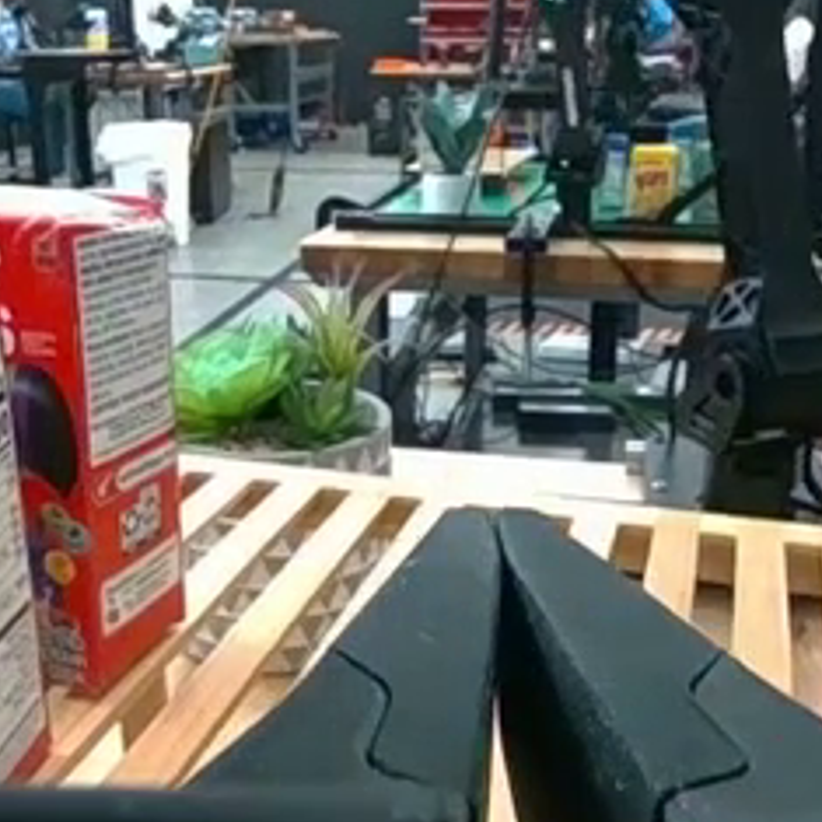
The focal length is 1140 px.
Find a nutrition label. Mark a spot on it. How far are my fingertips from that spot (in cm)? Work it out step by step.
Where the fingertips would meet: at (504, 565), depth: about 11.0 cm
Nutrition label: at (117, 253), depth: about 26.7 cm
Ahead = object depth - fingertip depth = 26.7 - 11.0 = 15.7 cm
Right of the fingertips: about -7.7 cm
Down from the fingertips: about -4.6 cm
Distance = sqrt(ahead^2 + right^2 + down^2) = sqrt(15.7^2 + (-7.7)^2 + (-4.6)^2) = 18.1 cm
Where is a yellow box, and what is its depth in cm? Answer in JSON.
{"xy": [652, 176], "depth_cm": 182.8}
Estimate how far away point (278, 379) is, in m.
0.593
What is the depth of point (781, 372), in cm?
63.2
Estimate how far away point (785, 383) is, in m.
0.635
